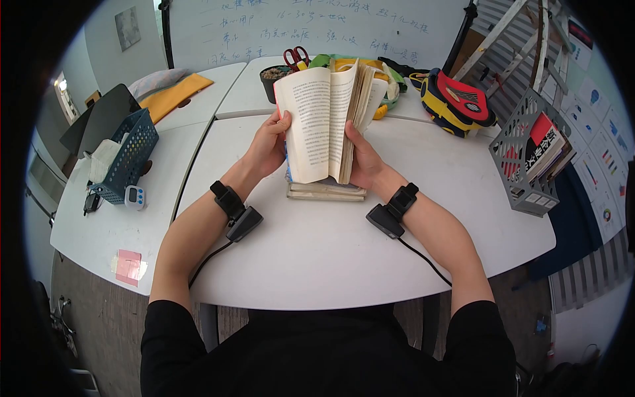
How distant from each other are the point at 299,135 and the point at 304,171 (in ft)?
0.207

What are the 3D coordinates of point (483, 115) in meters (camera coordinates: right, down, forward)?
(0.475, -0.287, 0.457)

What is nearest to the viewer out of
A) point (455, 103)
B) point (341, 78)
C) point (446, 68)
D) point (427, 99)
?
point (341, 78)

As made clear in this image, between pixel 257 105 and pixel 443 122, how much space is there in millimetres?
570

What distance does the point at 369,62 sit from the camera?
0.550 meters

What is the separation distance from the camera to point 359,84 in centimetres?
27.7

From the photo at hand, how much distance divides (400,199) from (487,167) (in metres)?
0.431

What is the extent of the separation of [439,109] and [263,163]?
53.7 centimetres

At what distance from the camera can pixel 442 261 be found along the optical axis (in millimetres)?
315

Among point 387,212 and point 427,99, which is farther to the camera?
point 427,99

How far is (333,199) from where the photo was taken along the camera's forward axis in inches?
15.16

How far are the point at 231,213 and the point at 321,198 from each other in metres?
0.166

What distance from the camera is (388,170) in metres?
0.347

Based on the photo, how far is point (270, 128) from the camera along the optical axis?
0.315 meters

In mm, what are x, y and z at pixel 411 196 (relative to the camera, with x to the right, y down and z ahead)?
(137, -19, 331)

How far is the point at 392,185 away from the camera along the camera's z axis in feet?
1.124

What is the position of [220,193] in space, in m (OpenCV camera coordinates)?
(-0.181, -0.022, 0.295)

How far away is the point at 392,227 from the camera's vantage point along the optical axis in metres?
0.347

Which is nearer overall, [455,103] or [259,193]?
[259,193]

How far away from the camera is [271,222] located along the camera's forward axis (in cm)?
36.5

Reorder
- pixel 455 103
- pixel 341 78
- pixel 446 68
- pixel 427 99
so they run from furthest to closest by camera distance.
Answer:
pixel 446 68 → pixel 427 99 → pixel 455 103 → pixel 341 78

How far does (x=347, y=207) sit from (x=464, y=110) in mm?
479

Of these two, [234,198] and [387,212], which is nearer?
[234,198]
